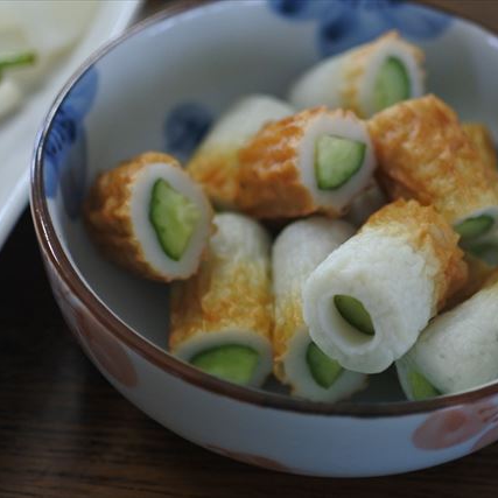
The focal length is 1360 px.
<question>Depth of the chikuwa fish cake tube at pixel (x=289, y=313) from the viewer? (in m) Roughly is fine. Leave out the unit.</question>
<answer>0.30</answer>
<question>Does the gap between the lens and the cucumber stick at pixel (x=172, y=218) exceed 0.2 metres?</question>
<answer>yes</answer>
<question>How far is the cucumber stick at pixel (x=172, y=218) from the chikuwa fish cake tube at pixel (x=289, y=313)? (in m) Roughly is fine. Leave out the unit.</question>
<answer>0.04</answer>
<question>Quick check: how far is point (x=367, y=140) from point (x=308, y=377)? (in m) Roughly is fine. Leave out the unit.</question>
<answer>0.06</answer>
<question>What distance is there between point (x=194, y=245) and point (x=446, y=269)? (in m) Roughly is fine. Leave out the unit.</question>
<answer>0.06</answer>
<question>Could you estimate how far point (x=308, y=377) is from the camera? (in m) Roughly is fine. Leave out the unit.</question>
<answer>0.30</answer>
